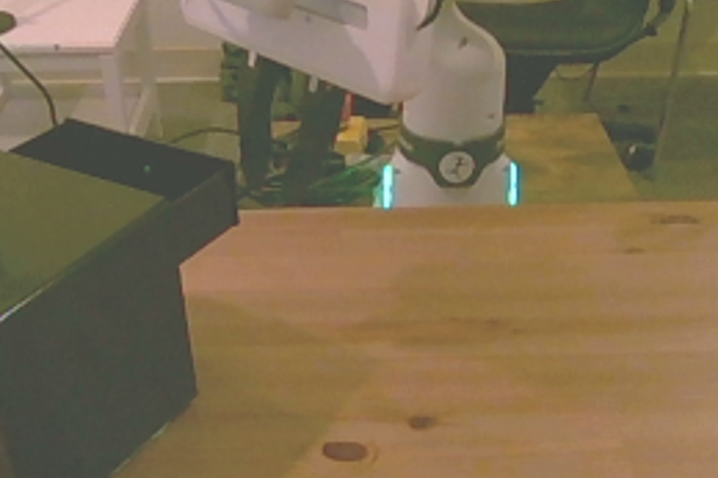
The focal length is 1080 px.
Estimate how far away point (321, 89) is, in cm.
69.8
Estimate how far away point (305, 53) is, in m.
0.692
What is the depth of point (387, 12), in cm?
63.8
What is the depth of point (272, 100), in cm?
75.1
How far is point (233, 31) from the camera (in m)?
0.733
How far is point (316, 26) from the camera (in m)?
0.680
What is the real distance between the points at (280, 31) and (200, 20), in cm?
7.9
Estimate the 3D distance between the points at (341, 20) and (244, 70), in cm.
10.0
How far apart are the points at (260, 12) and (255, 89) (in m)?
0.054
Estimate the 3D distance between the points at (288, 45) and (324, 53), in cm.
3.2
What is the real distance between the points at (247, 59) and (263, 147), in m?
0.063
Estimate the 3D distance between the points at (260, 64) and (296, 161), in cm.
7.0
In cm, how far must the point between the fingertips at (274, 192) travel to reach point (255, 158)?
2.7
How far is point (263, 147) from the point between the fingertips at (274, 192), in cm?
3.2
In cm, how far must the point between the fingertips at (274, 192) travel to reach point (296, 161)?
4.4
